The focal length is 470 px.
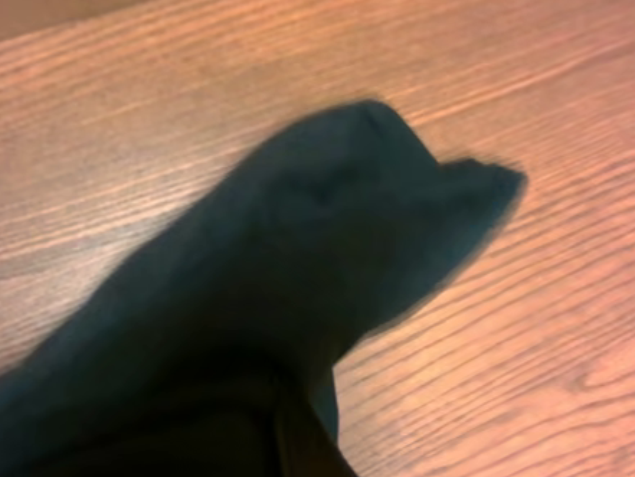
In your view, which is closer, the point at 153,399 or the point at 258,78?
the point at 153,399

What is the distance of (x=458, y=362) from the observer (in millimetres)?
315

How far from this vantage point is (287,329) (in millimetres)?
293

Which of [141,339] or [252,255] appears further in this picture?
[252,255]

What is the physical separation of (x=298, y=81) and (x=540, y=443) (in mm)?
287

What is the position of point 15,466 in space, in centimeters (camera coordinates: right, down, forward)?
(-16.8, 12.7, 24.1)

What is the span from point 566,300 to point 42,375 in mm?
340

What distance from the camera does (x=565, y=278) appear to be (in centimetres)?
34.4

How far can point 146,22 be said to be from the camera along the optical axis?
0.32 metres

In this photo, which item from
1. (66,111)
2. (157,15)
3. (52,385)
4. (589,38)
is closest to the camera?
(52,385)

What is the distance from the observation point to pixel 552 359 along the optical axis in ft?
1.08

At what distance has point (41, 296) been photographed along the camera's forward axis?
0.27 meters

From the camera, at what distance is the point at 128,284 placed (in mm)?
278

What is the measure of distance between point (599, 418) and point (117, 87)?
1.274ft

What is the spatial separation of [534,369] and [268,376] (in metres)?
0.17

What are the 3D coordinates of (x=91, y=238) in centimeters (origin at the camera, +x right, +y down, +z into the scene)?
(-14.5, 0.0, 28.3)

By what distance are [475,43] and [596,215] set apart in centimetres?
15.5

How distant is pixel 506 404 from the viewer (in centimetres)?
31.5

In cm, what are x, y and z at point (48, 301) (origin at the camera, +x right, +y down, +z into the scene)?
(-16.6, 3.9, 26.9)

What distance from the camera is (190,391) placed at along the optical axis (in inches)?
10.49

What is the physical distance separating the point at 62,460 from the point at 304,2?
0.35 metres

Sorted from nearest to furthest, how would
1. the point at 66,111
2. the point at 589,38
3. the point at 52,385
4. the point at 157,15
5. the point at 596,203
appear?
the point at 52,385 < the point at 66,111 < the point at 157,15 < the point at 596,203 < the point at 589,38

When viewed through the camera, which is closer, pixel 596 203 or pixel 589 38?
pixel 596 203
